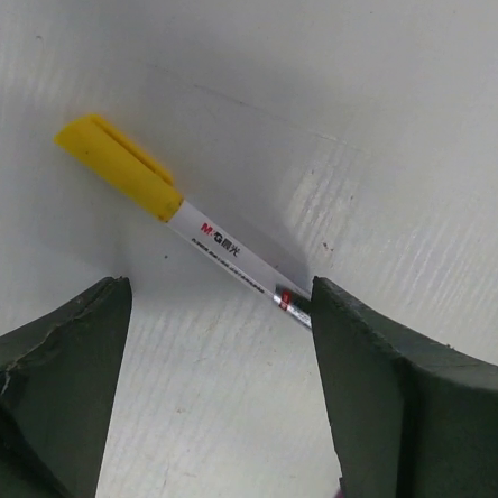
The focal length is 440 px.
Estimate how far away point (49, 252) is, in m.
0.148
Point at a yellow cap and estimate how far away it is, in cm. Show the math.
Pixel: (89, 138)
Edges: (70, 123), (179, 205)
Apparent span = √((179 - 70)² + (205 - 123)²) = 136 px
True span ≈ 4.1 cm
Distance = focal length · true span / apparent span = 440 · 4.1 / 136 = 13.3 cm
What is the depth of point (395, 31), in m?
0.135
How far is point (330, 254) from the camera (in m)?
0.156
